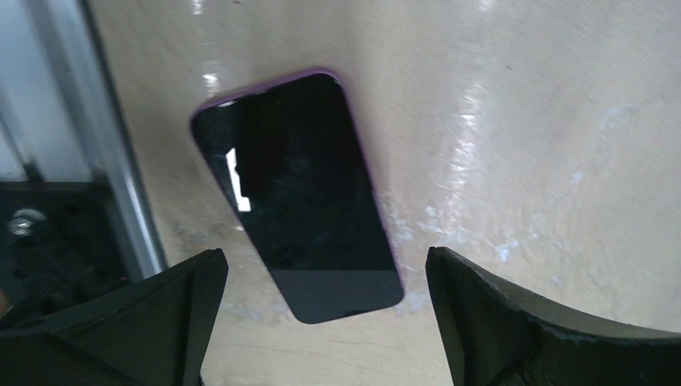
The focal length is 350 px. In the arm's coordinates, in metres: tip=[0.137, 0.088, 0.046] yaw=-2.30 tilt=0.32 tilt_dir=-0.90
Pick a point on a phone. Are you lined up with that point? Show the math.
Phone: pixel (275, 137)
Spot straight below the gripper: (326, 212)
Gap right in the picture: about -0.023 m
Gap up in the picture: about 0.040 m
Picture right, in the arm's axes = (cos(yaw), sin(yaw)) = (cos(-2.30), sin(-2.30)) = (-0.666, -0.746)
Picture up, in the arm's axes = (-sin(yaw), cos(yaw)) = (0.746, -0.666)
Move = gap right * picture right + gap up * picture up = -0.023 * (-0.666, -0.746) + 0.040 * (0.746, -0.666) = (0.045, -0.009) m
New position = tip + move = (0.137, 0.088) + (0.045, -0.009) = (0.182, 0.079) m
Length of the move = sqrt(0.045^2 + (-0.009)^2) = 0.046 m
Lined up (within 0.02 m)? 0.046 >= 0.02, so no
